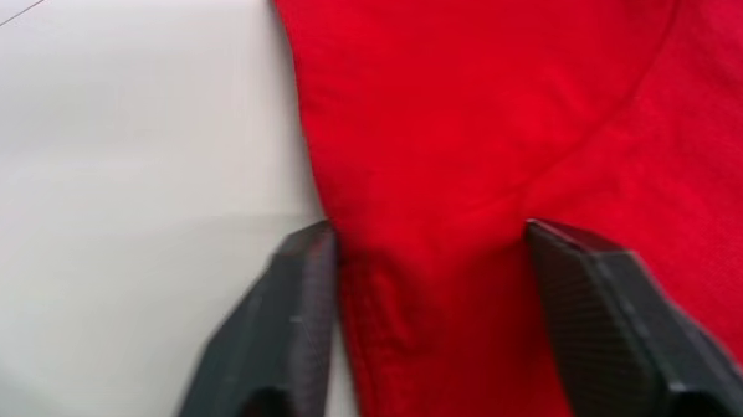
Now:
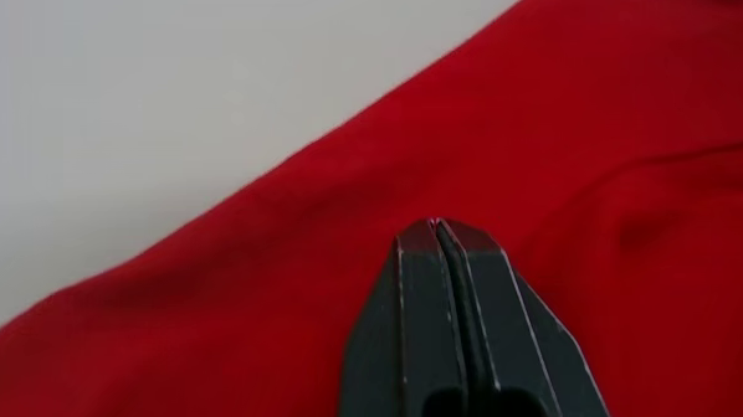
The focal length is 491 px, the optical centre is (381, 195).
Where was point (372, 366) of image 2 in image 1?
on the gripper
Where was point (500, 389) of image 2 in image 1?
on the gripper
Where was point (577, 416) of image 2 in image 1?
on the gripper
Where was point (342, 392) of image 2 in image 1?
on the gripper
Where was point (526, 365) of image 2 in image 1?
on the gripper
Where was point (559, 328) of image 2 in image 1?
on the gripper
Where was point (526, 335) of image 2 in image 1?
on the gripper
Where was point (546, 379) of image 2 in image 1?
on the gripper
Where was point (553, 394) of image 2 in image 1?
on the gripper
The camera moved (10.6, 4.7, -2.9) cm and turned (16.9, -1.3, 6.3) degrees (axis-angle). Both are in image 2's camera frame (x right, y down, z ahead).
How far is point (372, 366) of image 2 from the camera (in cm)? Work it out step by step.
Same point in image 1: it moves with the camera, so can't triangulate
Depth ≈ 6.0 cm
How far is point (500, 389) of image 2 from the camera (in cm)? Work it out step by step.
Same point in image 1: it moves with the camera, so can't triangulate
Depth ≈ 5.6 cm
